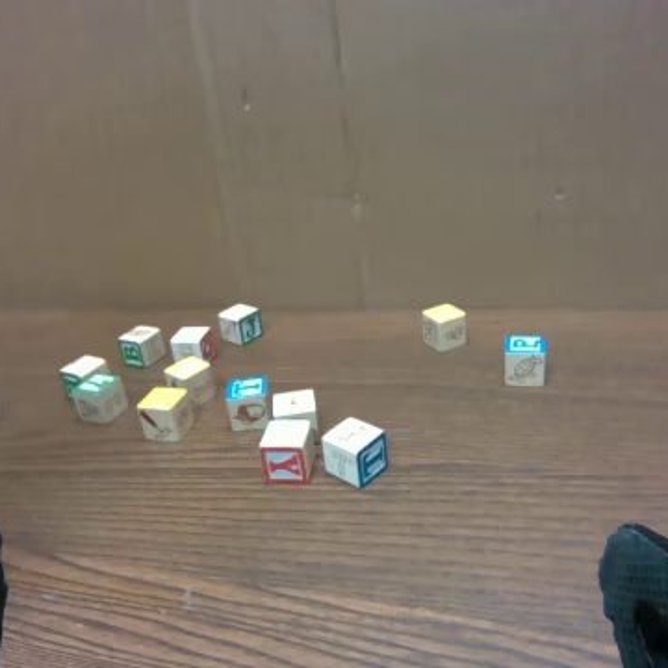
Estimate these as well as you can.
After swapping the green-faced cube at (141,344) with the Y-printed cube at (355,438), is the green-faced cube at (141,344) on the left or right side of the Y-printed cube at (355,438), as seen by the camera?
right
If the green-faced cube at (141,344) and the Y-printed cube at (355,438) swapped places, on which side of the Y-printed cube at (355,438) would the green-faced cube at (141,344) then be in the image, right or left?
right
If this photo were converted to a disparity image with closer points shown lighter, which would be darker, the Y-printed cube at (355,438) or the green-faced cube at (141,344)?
the green-faced cube
